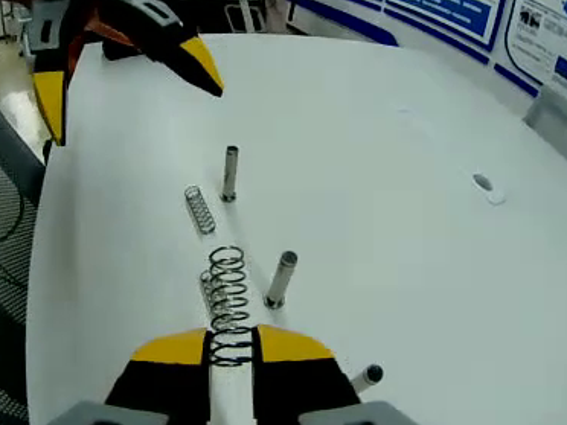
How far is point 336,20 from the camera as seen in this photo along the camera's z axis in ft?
10.213

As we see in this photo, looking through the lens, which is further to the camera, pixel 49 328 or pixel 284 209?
pixel 284 209

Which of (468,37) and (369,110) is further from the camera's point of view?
(468,37)

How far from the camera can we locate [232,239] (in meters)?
0.284

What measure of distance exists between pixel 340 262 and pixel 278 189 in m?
0.106

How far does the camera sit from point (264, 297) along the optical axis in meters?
0.250

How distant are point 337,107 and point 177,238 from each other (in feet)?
1.216

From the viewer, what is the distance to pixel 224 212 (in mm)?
306

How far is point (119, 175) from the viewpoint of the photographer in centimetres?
31.2

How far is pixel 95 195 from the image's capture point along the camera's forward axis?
28.4 cm

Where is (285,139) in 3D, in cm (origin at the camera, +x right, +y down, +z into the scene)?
(0.4, -9.7, 42.0)

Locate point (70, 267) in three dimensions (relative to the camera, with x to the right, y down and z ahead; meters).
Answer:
(-0.174, 0.051, 0.223)

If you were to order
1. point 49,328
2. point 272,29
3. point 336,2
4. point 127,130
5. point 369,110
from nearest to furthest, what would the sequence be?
1. point 49,328
2. point 127,130
3. point 369,110
4. point 272,29
5. point 336,2

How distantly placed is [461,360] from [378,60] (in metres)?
0.829

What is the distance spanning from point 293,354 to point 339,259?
20.3cm

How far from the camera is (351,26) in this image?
9.657 ft

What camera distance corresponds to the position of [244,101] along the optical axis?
48.0cm

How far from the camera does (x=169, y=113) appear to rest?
0.419 m

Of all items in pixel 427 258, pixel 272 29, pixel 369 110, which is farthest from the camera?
pixel 272 29

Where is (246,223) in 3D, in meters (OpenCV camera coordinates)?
(-0.035, 0.010, 0.302)

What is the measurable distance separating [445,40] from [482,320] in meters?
2.490

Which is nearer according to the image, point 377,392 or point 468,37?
point 377,392

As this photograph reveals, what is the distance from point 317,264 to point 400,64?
804mm
